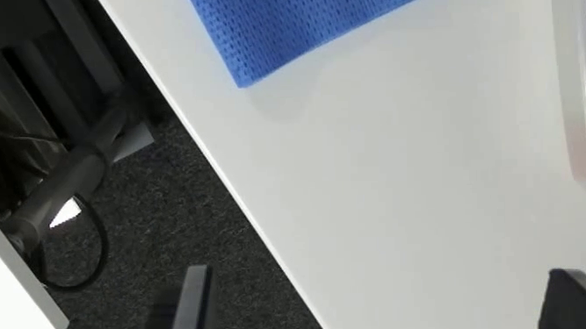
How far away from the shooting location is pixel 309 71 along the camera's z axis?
0.329 metres

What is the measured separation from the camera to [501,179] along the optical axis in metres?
0.355

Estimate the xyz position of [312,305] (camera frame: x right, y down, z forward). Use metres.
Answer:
(0.011, 0.083, 0.370)

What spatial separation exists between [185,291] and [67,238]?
3.725 ft

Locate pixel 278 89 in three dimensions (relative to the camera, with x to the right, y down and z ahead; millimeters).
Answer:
(-7, -38, 330)

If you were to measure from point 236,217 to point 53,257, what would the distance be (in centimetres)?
35.6

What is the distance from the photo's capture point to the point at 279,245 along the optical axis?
35.6 cm

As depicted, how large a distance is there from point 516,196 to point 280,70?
14.8 cm

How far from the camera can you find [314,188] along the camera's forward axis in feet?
1.142

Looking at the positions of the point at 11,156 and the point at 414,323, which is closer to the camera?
the point at 414,323

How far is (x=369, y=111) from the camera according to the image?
338 mm

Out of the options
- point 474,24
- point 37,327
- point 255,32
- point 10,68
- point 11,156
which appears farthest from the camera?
point 10,68

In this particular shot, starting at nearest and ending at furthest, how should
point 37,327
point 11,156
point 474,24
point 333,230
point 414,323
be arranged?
point 474,24, point 333,230, point 414,323, point 37,327, point 11,156

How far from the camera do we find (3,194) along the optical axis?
88.0 cm

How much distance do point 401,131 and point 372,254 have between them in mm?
73

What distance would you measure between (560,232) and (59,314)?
40.9 centimetres

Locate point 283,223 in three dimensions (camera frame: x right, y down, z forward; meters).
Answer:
(-0.006, 0.033, 0.352)

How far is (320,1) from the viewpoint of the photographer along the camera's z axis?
31.1 cm

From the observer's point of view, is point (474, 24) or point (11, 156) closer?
point (474, 24)

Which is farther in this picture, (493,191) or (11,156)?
(11,156)

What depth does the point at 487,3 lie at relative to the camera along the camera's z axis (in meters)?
0.326

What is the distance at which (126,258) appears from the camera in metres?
1.257

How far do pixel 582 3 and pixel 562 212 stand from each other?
11.5 cm
